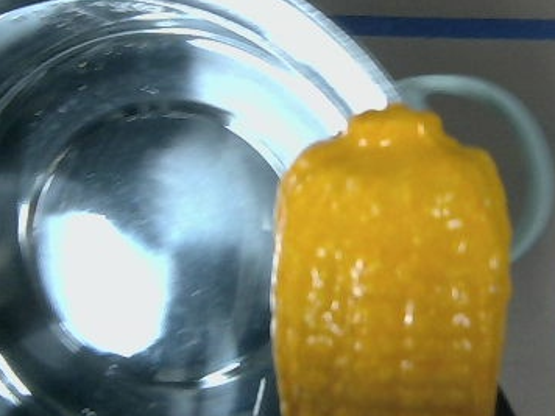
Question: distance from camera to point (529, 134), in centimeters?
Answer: 34.6 cm.

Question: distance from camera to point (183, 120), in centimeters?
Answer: 33.1 cm.

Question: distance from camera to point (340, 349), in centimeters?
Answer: 12.4 cm.

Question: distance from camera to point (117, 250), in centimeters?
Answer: 34.5 cm.

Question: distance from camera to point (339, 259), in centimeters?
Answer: 12.5 cm.

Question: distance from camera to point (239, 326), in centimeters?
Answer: 34.2 cm.

